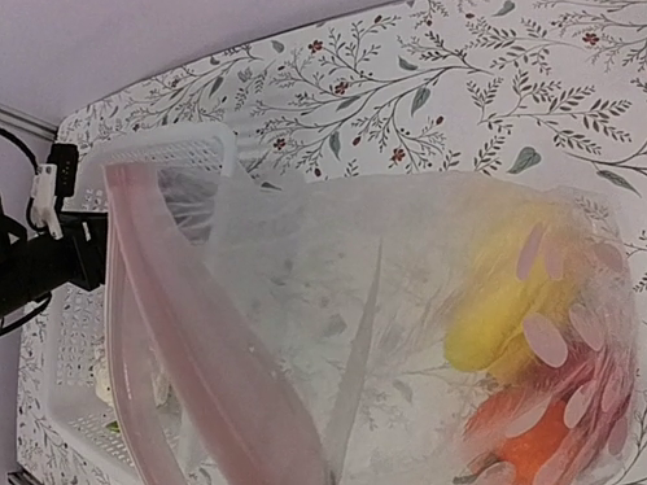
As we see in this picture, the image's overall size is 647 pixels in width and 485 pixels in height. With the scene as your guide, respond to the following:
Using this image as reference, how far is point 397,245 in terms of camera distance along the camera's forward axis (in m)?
0.385

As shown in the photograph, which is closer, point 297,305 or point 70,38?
point 297,305

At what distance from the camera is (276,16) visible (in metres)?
0.499

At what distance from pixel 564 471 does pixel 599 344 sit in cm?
9.5

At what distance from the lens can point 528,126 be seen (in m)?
0.347

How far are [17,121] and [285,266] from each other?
0.723 metres

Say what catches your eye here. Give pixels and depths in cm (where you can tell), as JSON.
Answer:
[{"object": "pinkish zipper", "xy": [178, 374]}, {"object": "zip-top bag", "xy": [405, 335], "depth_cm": 35.7}]

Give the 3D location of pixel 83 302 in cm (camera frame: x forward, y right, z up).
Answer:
(51.4, -31.2, -7.7)

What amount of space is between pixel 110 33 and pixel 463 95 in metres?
0.471

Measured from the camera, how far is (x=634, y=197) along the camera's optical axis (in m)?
0.292

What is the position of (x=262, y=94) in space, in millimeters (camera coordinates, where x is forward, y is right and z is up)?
(501, -71, 176)

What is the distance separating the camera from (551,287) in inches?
11.50

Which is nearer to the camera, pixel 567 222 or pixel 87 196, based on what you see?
pixel 567 222

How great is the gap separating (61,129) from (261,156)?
55.6cm

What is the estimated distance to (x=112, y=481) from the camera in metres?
0.499

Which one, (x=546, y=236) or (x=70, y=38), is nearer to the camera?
(x=546, y=236)

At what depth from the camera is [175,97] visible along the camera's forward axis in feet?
1.916

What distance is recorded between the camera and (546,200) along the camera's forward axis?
1.066ft
